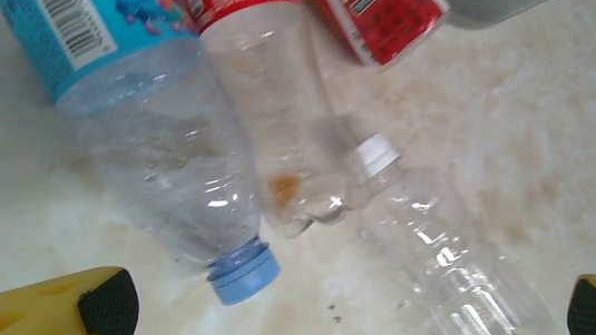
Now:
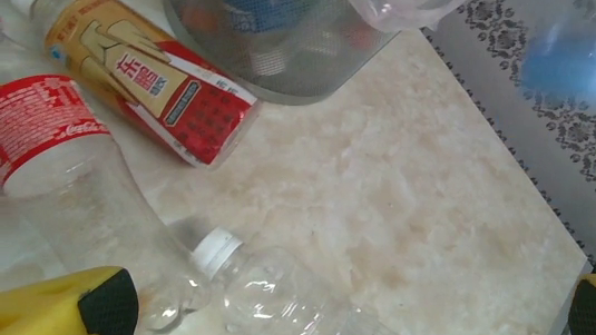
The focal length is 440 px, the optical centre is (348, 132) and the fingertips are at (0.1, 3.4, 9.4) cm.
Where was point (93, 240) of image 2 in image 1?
[259, 112]
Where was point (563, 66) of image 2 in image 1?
out of view
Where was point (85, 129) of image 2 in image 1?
out of view
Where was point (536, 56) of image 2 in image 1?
out of view
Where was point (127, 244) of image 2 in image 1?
[288, 125]
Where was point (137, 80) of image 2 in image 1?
out of view
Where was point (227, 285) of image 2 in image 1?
[375, 194]
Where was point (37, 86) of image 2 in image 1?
out of view
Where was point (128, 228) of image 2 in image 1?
[292, 109]
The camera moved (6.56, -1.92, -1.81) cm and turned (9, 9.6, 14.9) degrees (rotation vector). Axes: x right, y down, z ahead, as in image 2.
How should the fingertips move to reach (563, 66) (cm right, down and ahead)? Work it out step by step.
Match in image 1: out of view, so can't triangulate
Depth by eye ≈ 13.4 cm
Right of the camera = (x - centre x) * depth / focal length = (563 - 348) * 13.4 / 440 = 6.5 cm
Down from the camera = (y - centre y) * depth / focal length = (66 - 132) * 13.4 / 440 = -2.0 cm
From the fingertips = (right, down, depth) - fingertips = (6.5, -2.0, 13.4) - (0.1, 3.4, 9.4) = (6.4, -5.4, 4.0) cm
Between the fingers? no
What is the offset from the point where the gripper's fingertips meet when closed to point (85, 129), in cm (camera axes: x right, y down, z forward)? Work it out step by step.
Match in image 1: out of view, so can't triangulate
Depth by eye ≈ 24.9 cm
Right of the camera ≈ -15.1 cm
Down from the camera ≈ -0.2 cm
From the fingertips = (right, down, depth) - fingertips = (-15.1, -0.2, 24.9) - (0.1, 3.4, 9.4) = (-15.2, -3.6, 15.5) cm
Between the fingers? no
